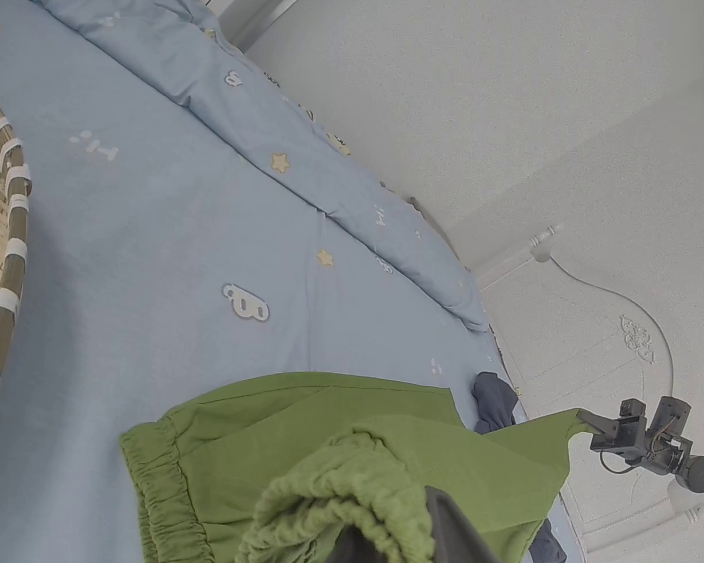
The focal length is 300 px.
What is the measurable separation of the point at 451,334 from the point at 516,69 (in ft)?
4.803

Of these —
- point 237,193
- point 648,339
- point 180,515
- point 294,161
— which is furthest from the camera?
point 648,339

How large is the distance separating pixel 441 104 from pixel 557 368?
1384 mm

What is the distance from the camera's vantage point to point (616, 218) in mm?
1104

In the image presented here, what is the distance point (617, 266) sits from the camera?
3.266 ft

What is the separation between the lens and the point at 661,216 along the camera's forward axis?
3.050ft

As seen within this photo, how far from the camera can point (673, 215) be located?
0.888m

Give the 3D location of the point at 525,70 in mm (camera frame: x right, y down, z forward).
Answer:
(829, -1156, 1244)

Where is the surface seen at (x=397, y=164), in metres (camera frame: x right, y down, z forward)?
(0.234, -0.653, 1.609)

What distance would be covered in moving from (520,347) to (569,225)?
71.8 cm

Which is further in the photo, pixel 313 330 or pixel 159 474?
pixel 313 330

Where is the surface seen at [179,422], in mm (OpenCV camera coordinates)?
(-107, 78, 156)

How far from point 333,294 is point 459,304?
57.4 centimetres

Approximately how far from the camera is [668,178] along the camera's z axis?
0.973 metres

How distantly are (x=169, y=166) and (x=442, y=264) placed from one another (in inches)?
27.93

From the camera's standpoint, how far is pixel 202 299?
253 mm

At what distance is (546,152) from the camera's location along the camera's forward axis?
1.559 metres

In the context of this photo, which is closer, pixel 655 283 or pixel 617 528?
pixel 617 528

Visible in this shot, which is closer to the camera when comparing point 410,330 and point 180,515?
point 180,515

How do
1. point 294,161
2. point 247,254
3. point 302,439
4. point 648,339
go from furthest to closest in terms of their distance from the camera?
point 648,339
point 294,161
point 247,254
point 302,439

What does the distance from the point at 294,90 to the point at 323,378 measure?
145.1 cm

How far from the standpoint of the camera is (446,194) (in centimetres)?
175.7

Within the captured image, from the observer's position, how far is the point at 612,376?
0.811 meters
